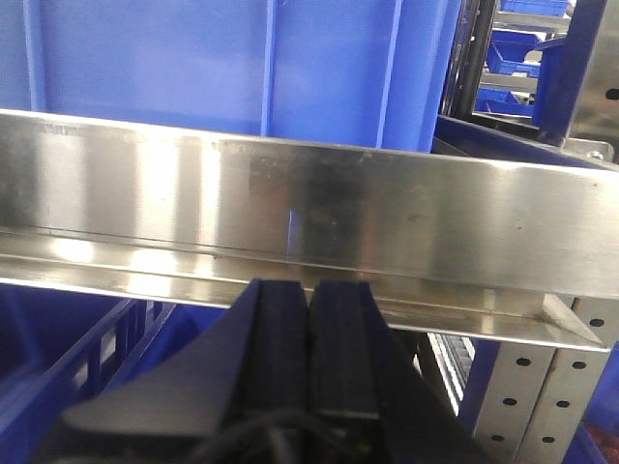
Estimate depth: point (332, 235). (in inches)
9.9 in
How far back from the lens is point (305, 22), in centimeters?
25.4 cm
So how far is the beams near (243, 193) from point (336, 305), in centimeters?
15.4 cm
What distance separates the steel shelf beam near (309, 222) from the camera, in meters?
0.250 m
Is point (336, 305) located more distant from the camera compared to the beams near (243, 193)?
no
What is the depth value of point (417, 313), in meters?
0.255 m
